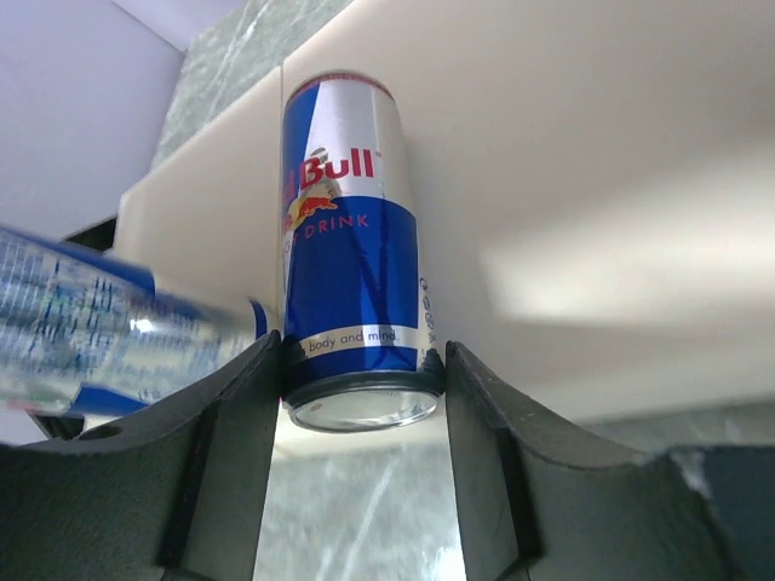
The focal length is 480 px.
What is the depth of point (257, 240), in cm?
27.7
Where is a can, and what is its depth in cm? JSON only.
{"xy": [365, 369], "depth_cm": 12.9}
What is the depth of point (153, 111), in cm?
52.9
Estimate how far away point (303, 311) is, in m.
0.14
